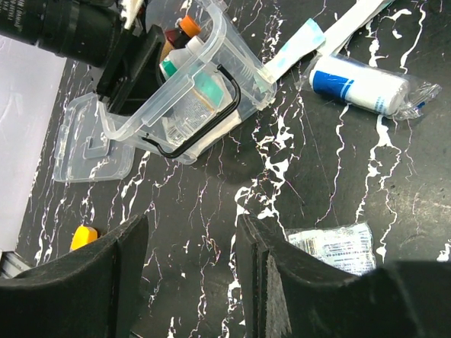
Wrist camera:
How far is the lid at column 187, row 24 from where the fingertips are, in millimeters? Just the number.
353
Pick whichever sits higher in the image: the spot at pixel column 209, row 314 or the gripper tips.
the gripper tips
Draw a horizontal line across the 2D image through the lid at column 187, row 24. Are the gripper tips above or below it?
below
